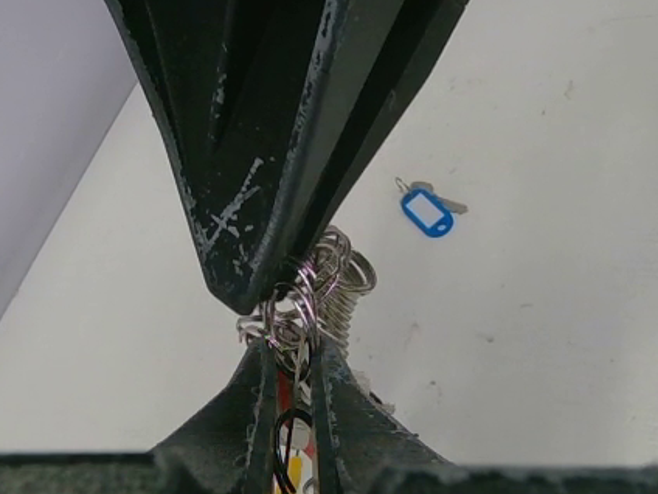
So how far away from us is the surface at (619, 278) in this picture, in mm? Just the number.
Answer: 352
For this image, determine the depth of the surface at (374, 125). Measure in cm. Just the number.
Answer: 13.7
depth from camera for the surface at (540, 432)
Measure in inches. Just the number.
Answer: 12.8
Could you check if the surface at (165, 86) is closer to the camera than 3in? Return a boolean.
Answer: false
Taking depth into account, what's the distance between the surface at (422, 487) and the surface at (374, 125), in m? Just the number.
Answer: 0.111
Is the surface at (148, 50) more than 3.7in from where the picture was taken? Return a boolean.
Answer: true
